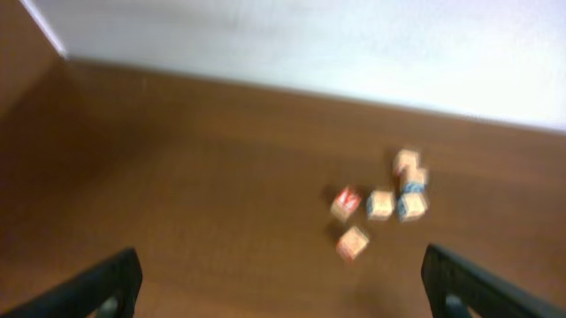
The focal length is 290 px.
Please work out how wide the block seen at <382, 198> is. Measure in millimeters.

41 millimetres

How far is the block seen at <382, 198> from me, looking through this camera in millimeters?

454 millimetres

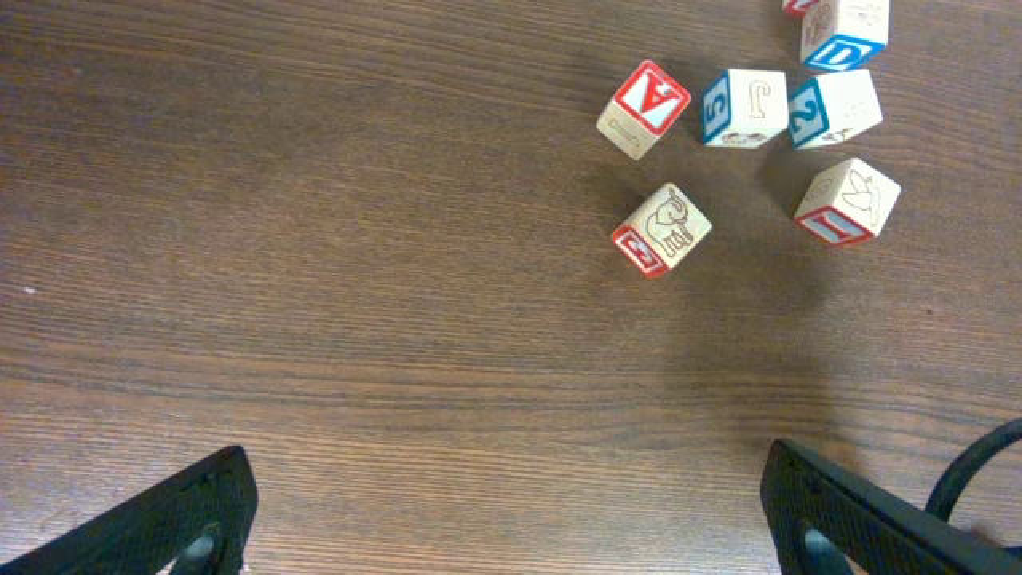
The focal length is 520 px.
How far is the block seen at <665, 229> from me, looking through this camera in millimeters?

242 millimetres

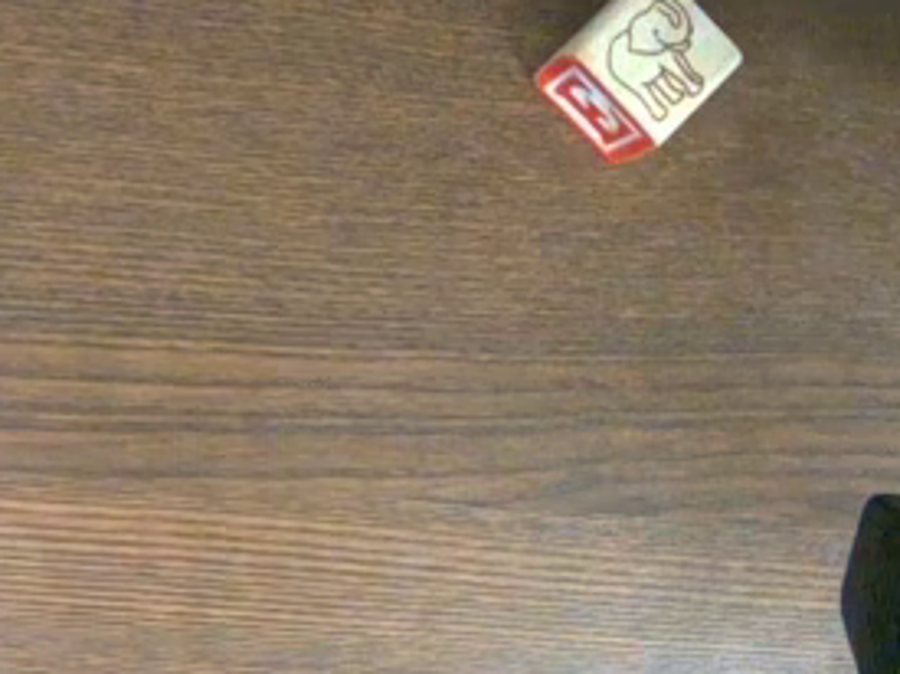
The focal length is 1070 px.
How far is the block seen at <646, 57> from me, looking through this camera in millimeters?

242 millimetres

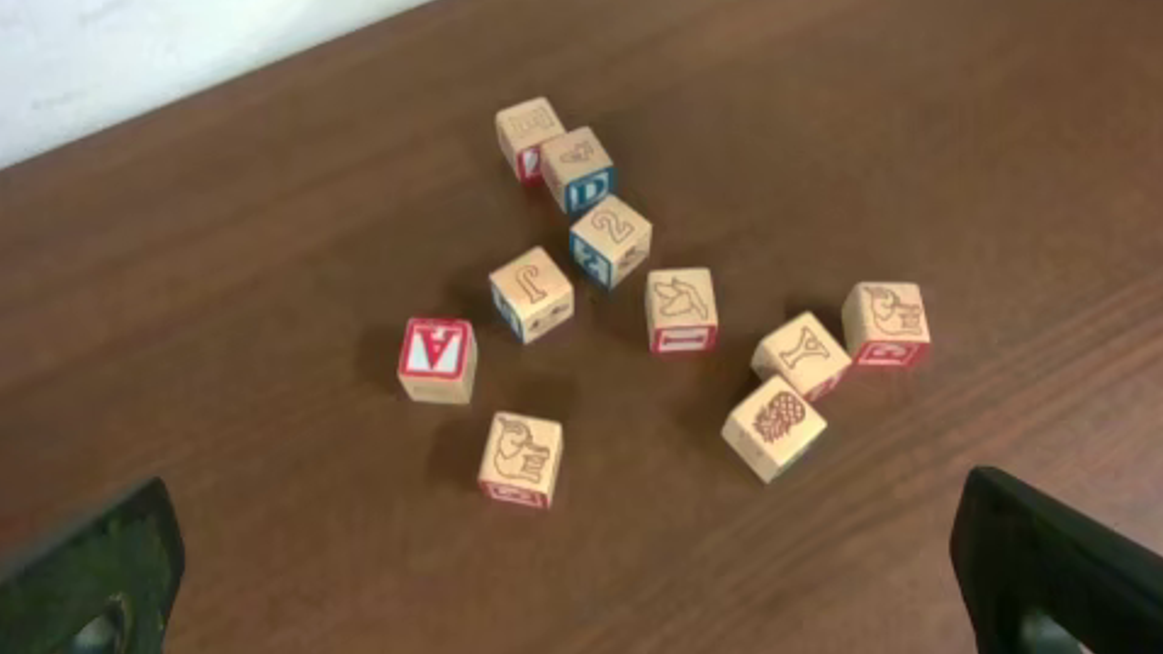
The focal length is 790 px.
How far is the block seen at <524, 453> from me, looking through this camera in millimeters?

337 millimetres

